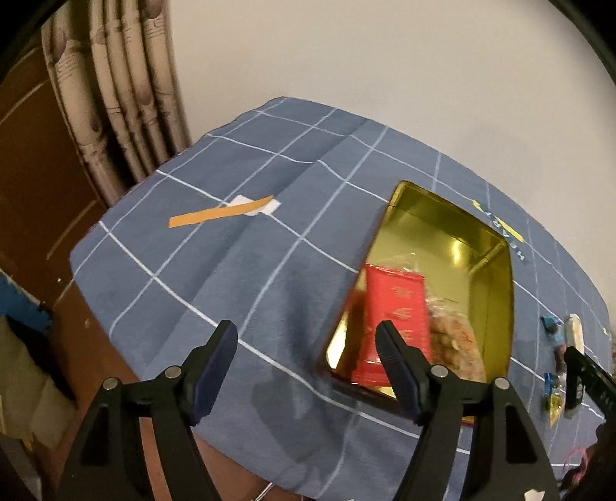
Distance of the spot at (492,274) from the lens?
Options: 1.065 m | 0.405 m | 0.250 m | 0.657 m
0.250 m
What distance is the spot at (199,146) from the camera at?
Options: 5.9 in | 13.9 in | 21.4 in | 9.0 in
13.9 in
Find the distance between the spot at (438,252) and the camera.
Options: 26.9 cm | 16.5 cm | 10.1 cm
26.9 cm
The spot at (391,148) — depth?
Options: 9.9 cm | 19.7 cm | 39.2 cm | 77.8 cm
39.2 cm
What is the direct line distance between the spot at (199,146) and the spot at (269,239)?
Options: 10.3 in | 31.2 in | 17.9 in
10.3 in
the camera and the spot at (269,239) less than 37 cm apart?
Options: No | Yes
Yes
